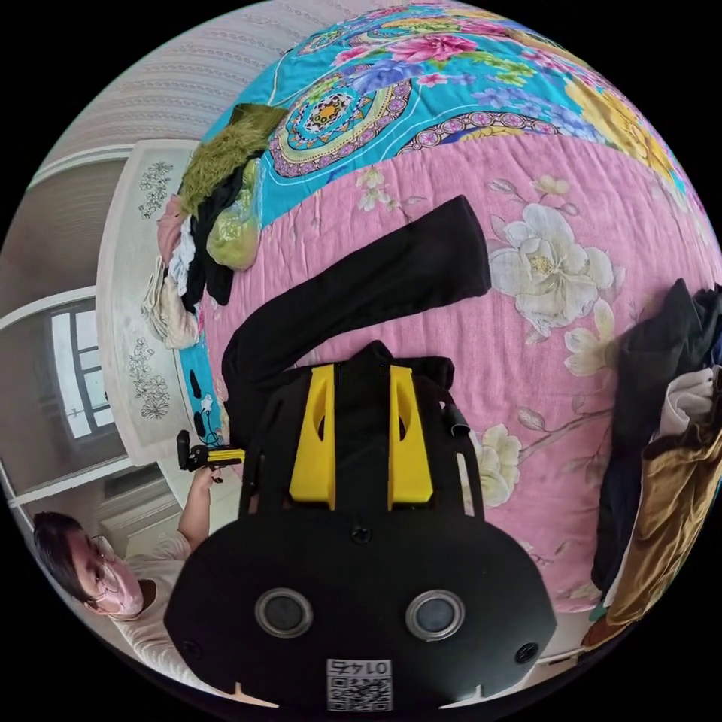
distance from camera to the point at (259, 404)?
That's 41.1 centimeters.

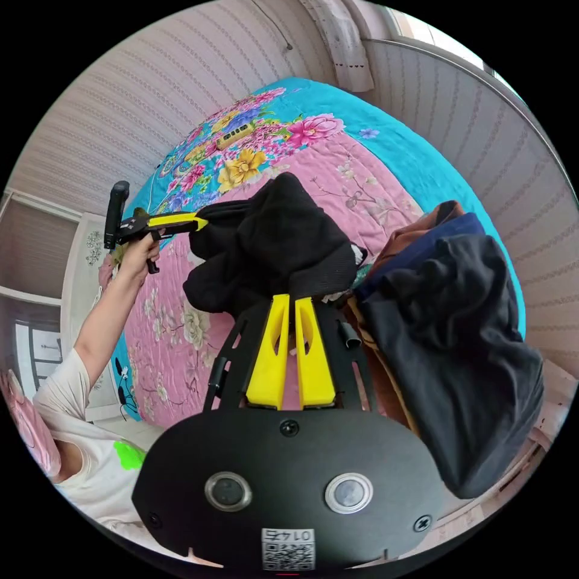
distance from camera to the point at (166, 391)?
That's 44.0 centimeters.

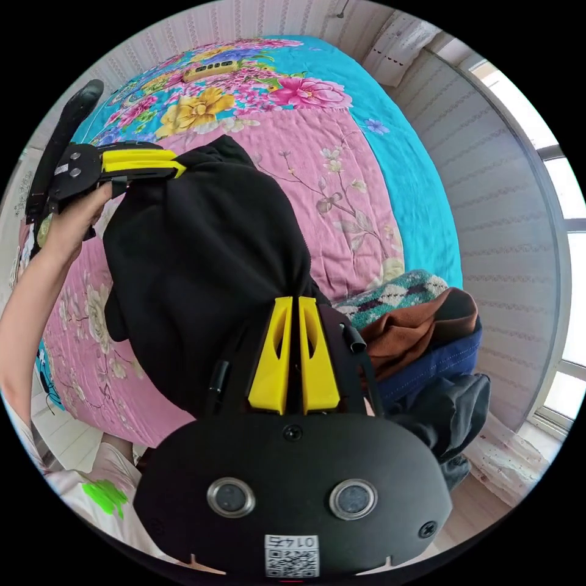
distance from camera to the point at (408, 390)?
That's 8.4 centimeters.

